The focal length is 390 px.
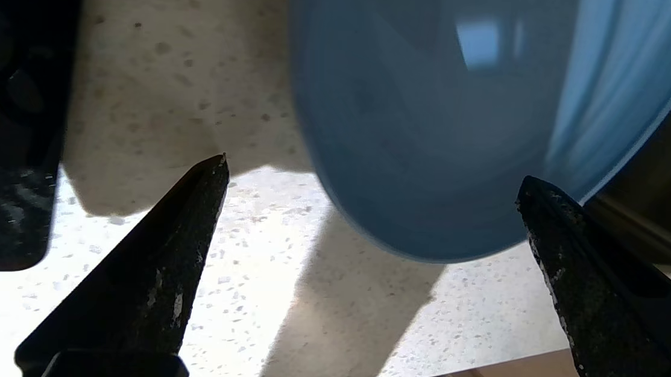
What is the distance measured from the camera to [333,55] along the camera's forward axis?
125 mm

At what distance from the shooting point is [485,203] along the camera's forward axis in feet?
0.604

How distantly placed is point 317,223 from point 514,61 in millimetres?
109

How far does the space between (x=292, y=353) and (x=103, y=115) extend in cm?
14.5

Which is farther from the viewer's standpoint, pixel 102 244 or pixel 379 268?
pixel 379 268

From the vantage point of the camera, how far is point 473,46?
6.00 inches

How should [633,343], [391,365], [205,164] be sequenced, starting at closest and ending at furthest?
[633,343]
[205,164]
[391,365]

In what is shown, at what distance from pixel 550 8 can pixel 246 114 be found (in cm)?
13.4

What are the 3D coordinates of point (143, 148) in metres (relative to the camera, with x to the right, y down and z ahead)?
(-0.057, -0.012, 0.117)

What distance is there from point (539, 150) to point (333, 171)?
0.128m

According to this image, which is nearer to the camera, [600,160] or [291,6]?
[291,6]

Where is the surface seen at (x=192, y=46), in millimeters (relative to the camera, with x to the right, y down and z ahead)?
(-40, -40, 110)

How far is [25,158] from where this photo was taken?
0.099 meters

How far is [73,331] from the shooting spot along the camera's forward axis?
5.9 cm

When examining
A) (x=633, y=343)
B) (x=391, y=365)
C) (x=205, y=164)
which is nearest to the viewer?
(x=633, y=343)

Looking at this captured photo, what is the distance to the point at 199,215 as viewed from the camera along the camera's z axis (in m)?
0.093

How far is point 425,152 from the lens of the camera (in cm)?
16.4

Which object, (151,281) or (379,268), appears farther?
(379,268)

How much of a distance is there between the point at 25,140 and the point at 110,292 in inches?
2.30

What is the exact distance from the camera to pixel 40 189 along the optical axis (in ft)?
0.339

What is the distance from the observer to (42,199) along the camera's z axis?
105 mm

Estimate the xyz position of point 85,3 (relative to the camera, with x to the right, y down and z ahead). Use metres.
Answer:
(-0.061, -0.045, 0.096)

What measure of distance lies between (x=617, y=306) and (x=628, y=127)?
0.531ft
